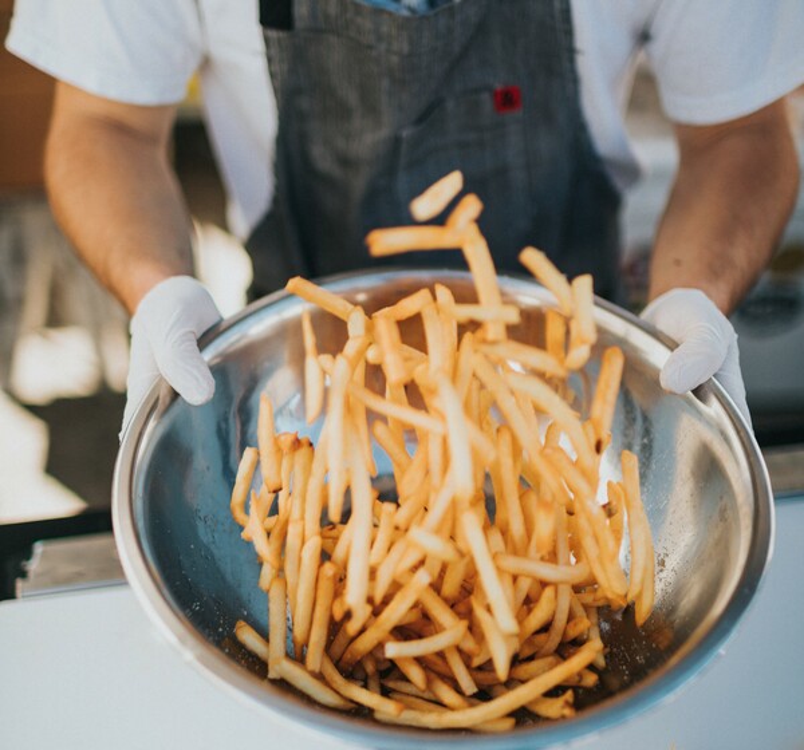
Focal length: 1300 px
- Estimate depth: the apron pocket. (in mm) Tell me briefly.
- Estimated at 999 millimeters.
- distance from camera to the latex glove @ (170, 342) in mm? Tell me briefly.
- About 811 millimeters.
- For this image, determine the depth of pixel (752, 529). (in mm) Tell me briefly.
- Approximately 727 millimeters.
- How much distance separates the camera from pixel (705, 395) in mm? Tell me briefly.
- That's 802 millimeters.
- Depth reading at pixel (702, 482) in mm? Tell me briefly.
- 788 millimeters, roughly.
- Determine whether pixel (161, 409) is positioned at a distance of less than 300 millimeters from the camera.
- No
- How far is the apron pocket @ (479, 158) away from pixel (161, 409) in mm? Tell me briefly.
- Around 347 millimeters.
